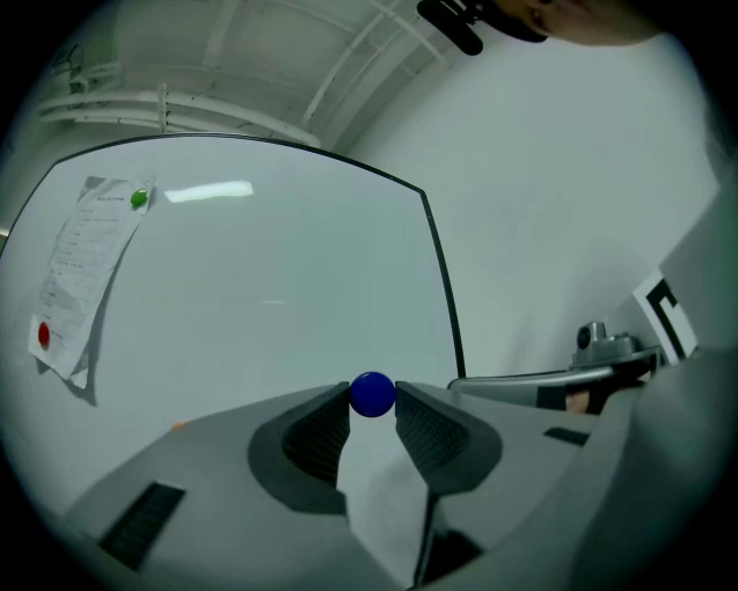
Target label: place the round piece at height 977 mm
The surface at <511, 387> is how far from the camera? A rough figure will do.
72mm
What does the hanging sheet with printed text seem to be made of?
Paper
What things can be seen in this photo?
Whiteboard, sheet of paper, round coloured magnets, gripper jaws, ceiling pipes, black-and-white marker
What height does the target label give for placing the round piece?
The label gives a height of 977 mm.
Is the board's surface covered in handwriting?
No, the board's surface has no handwriting on it.
